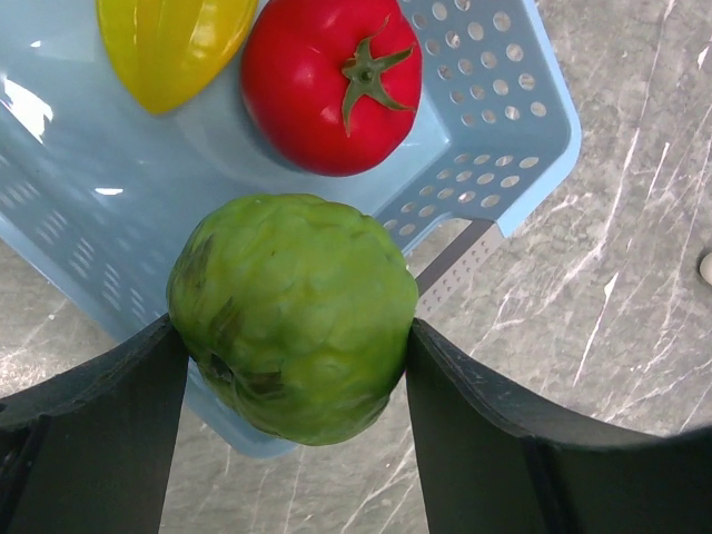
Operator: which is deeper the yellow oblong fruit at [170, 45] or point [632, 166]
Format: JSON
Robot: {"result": "point [632, 166]"}
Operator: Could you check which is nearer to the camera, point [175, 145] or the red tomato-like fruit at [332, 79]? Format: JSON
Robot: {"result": "red tomato-like fruit at [332, 79]"}
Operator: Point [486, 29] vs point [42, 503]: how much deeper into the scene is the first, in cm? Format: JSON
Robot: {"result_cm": 16.0}
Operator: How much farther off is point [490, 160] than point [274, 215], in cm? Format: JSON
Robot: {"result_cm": 13.7}
